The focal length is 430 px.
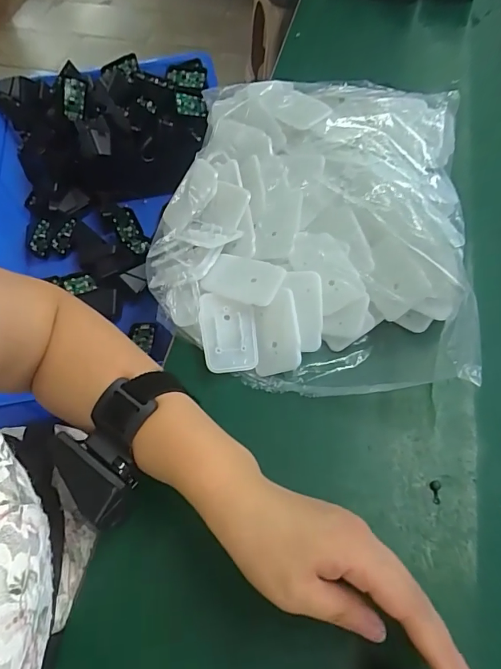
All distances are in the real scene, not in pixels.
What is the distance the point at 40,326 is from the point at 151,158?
0.521 m

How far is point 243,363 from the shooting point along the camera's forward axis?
1.147 feet

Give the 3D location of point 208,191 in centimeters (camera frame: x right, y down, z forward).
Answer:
(-3.7, -12.7, 38.4)

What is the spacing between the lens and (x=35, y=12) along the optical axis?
183.7 centimetres

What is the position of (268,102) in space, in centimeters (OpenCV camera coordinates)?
(1.8, -23.0, 42.9)

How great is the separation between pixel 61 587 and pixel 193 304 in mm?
219

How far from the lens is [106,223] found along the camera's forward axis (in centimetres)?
73.9

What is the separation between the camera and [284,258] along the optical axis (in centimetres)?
36.6

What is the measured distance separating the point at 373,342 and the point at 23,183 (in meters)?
0.679

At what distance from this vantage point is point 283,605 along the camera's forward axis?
8.60 inches

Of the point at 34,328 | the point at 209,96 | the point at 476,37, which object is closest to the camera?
the point at 34,328

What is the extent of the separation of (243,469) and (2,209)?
0.666 metres

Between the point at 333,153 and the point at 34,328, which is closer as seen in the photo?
the point at 34,328

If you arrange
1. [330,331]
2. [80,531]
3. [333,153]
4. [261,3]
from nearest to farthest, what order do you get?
[80,531], [330,331], [333,153], [261,3]

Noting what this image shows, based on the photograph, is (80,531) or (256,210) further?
(256,210)

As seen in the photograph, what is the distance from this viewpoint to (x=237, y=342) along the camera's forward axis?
1.162 feet

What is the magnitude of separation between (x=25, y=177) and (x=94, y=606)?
0.711 m

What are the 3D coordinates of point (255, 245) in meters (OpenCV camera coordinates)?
(0.005, -0.079, 0.383)

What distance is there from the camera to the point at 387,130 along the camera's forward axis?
0.395 m

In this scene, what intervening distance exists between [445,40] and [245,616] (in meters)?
0.678

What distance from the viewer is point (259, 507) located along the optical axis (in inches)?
9.09

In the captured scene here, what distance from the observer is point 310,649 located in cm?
26.4

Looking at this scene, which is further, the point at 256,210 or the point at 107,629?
the point at 256,210
